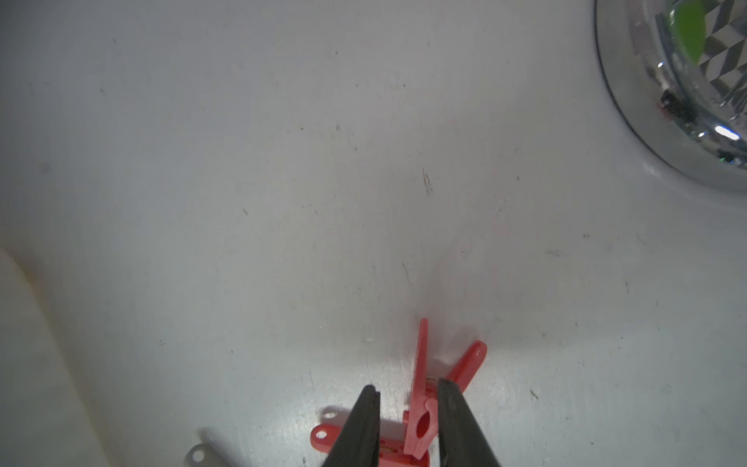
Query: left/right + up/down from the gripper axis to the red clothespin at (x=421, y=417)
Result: The gripper should go 13 millimeters right and 30 millimeters down.
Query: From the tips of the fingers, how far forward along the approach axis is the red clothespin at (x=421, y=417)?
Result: 9 millimeters ahead.
